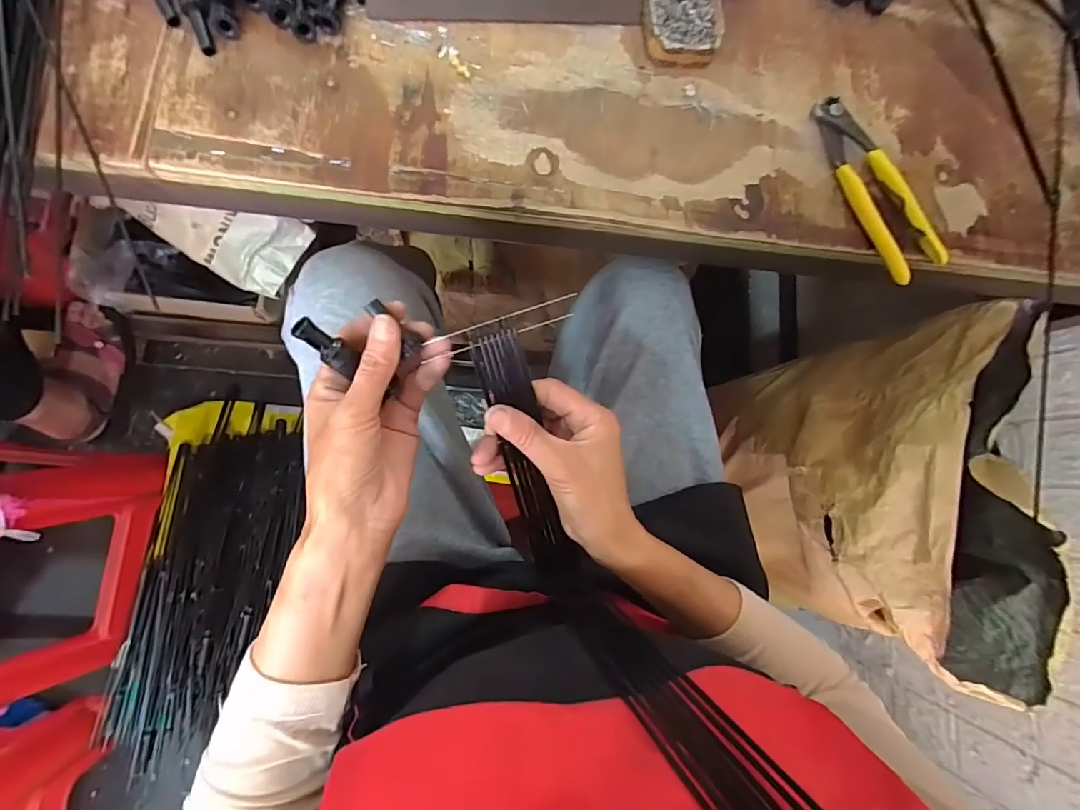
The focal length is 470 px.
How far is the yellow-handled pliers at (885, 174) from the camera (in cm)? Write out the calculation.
Edges: (834, 97), (936, 264)
Physical size across the line of sight ≈ 16.2 cm
Size in pixels = √((936 − 834)² + (264 − 97)²) = 196 px
Distance from the camera = focal length × physical size / size in pixels = 470 × 16.2 / 196 = 38.8 cm
